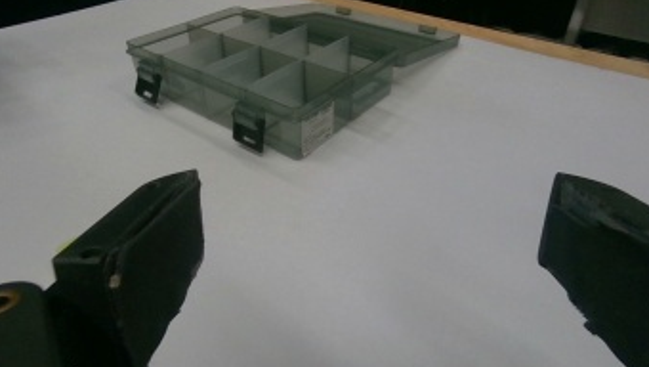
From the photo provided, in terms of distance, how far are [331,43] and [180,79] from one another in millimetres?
137

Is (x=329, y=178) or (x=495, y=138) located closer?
(x=329, y=178)

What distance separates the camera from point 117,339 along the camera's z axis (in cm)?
6.5

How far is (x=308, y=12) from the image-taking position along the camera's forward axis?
20.05 inches

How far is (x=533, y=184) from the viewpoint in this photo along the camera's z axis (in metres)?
0.260

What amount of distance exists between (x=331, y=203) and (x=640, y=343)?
0.626ft

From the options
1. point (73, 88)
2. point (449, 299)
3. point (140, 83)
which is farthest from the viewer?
point (73, 88)

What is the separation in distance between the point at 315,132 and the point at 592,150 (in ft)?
0.636

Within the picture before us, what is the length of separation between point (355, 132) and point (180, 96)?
147mm

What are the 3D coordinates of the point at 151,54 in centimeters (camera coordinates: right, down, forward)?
(-13.8, -10.3, 32.9)

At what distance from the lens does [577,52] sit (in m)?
0.416

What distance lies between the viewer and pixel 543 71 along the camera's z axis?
15.03 inches

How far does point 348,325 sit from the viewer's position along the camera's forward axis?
19.0 cm

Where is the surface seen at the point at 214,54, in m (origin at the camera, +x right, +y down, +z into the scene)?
(-0.097, -0.115, 0.366)

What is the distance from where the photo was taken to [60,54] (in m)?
0.434

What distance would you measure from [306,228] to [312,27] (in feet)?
0.720

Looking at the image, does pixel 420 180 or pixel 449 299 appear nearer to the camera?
pixel 449 299

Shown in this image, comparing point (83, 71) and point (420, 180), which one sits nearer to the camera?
point (420, 180)

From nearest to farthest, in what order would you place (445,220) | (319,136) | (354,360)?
(354,360)
(445,220)
(319,136)

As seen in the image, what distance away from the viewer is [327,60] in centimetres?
34.3

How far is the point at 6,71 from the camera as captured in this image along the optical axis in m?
0.406

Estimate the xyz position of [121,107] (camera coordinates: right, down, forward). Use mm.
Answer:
(-170, -63, 345)

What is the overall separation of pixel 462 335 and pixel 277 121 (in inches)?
6.57
